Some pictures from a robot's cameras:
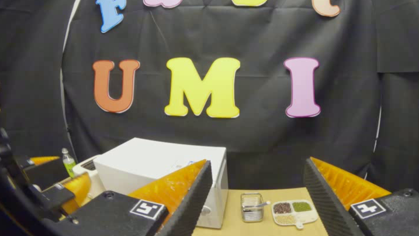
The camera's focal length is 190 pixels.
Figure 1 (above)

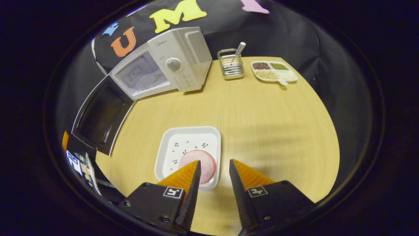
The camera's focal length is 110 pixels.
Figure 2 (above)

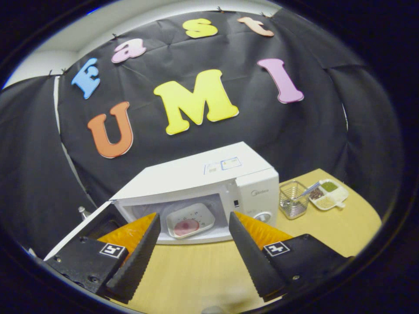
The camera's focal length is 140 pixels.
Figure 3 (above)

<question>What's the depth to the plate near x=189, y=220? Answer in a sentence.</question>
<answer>I'd estimate 16.4 inches.</answer>
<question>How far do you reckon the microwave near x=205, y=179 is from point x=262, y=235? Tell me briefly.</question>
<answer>8.4 inches or so.</answer>
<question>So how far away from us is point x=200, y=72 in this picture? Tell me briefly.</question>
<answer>23.0 inches.</answer>
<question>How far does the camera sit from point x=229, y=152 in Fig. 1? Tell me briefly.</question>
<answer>Roughly 35.2 inches.</answer>
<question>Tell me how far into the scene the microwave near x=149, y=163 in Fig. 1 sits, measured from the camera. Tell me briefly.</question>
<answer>About 22.9 inches from the camera.</answer>
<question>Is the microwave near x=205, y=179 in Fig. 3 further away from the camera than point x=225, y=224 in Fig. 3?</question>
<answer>no</answer>
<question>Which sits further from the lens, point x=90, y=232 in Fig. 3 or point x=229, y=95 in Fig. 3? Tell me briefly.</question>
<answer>point x=229, y=95 in Fig. 3</answer>
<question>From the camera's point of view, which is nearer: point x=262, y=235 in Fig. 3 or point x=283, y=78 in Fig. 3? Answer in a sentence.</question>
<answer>Point x=262, y=235 in Fig. 3 is closer to the camera.</answer>
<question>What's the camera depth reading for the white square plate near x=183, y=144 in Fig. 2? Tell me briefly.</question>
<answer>9.0 inches or so.</answer>
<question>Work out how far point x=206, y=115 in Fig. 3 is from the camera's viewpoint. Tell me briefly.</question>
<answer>Estimated at 25.3 inches.</answer>
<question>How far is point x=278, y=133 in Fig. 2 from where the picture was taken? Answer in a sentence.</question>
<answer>The camera is 7.4 inches from point x=278, y=133 in Fig. 2.</answer>
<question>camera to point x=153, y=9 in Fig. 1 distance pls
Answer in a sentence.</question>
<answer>It's 32.0 inches away.</answer>
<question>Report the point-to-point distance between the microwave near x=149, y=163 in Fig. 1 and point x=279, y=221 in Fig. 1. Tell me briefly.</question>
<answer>~19.0 inches</answer>
